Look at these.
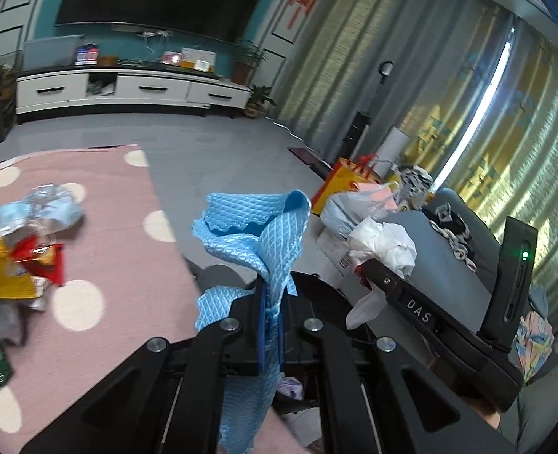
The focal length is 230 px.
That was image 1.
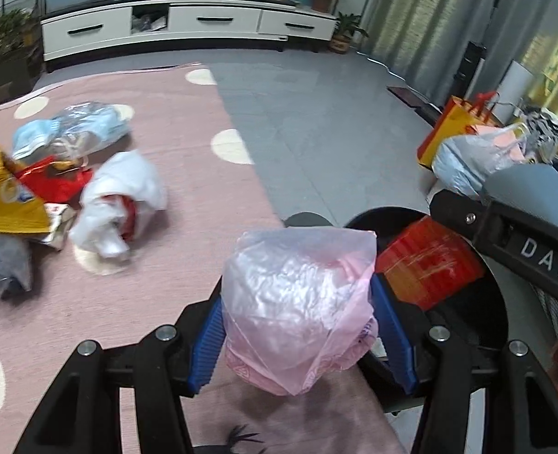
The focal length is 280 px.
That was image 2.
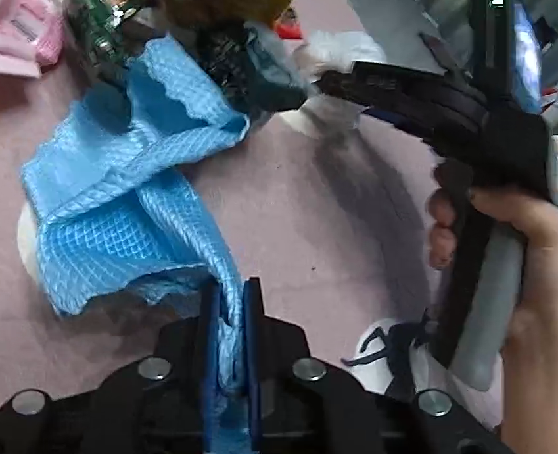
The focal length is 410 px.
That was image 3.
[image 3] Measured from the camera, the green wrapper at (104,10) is 0.16 meters away.
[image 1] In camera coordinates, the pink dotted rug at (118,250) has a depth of 0.26 meters.
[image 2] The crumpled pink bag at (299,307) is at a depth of 0.10 meters.
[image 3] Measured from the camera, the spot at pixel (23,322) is 0.14 meters away.
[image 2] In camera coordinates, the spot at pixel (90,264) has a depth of 0.20 meters.
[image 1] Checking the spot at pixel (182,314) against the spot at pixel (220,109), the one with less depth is the spot at pixel (182,314).
